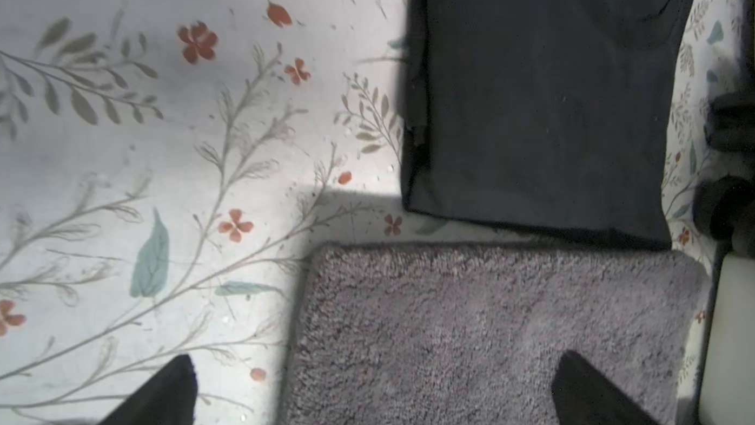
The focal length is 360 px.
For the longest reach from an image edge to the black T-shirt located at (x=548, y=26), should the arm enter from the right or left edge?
left
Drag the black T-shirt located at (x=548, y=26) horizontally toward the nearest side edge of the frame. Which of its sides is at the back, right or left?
left
